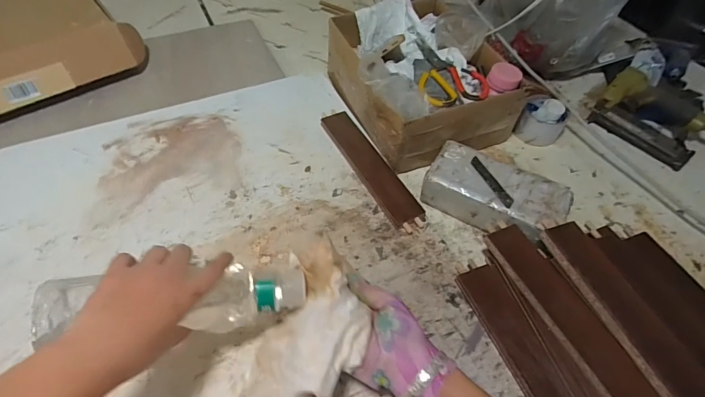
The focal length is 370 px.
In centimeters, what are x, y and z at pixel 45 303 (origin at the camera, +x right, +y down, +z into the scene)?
(-27.5, 9.4, 33.5)

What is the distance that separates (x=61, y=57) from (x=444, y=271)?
2.466 feet

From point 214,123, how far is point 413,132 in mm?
363

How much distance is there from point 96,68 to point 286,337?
0.653m

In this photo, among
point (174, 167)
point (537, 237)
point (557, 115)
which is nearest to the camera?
point (537, 237)

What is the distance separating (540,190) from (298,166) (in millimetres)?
380

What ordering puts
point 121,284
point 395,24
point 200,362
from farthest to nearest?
point 395,24 > point 200,362 > point 121,284

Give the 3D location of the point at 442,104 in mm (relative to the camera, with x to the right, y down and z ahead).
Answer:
(138, -143, 572)

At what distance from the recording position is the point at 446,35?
72.1 cm

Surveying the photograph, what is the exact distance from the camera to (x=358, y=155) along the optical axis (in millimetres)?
629

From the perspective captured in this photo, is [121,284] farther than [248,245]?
No

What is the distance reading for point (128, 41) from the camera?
731 millimetres

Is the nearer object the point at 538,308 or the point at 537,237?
the point at 538,308

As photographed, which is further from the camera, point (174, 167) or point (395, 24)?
point (395, 24)

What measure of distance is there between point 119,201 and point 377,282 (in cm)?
40.7

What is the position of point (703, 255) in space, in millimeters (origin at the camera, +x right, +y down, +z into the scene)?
(527, 86, 562)

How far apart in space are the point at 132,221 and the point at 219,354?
0.248 metres

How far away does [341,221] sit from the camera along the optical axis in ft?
1.853

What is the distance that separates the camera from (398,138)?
0.577 metres

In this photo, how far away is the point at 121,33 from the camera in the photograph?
0.714 metres

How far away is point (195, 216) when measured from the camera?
0.555 m

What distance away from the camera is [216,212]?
0.561m

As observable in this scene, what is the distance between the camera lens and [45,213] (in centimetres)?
55.3
